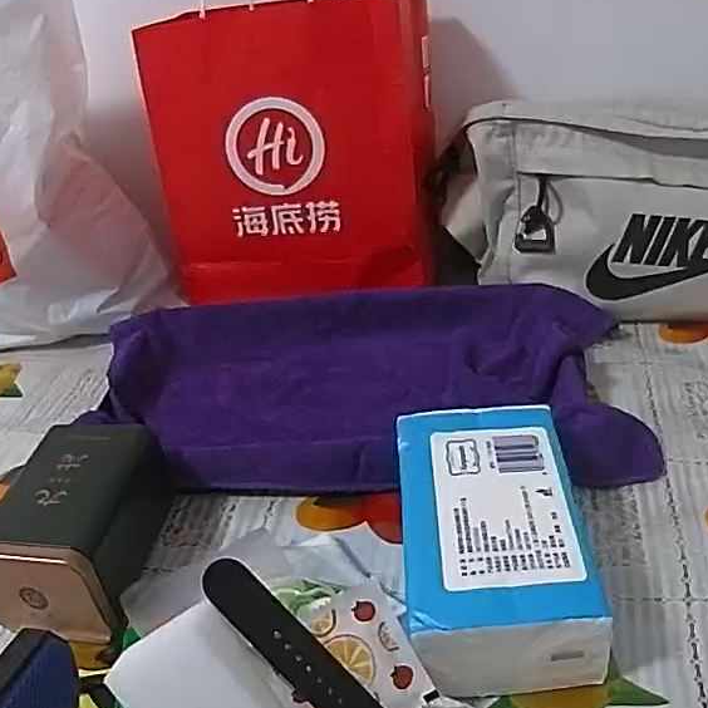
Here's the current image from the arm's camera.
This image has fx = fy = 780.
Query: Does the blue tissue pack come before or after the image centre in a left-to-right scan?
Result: after
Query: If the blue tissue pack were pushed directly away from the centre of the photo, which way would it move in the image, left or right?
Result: right
